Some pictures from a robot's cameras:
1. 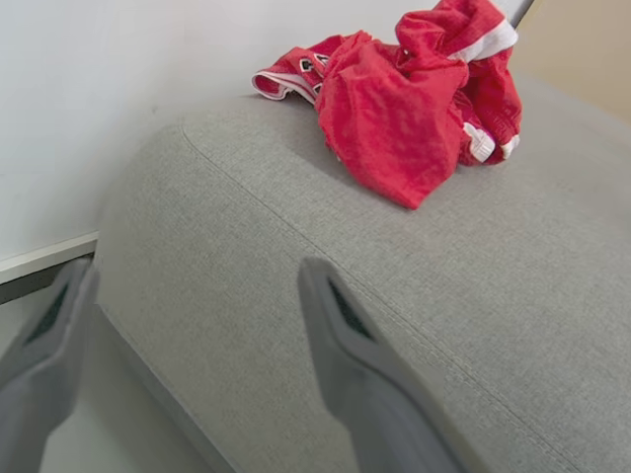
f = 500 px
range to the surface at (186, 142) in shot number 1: 43 centimetres
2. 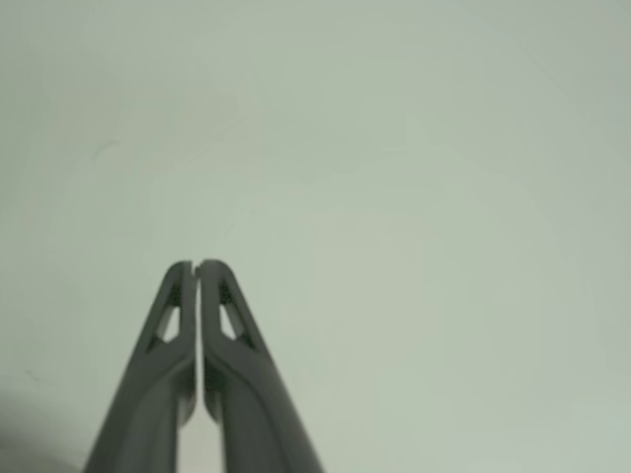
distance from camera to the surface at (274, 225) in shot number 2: 64 centimetres
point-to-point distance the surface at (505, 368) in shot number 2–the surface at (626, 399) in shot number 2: 22 centimetres
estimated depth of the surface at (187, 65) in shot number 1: 59 centimetres
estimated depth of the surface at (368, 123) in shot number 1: 41 centimetres
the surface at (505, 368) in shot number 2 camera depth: 82 centimetres
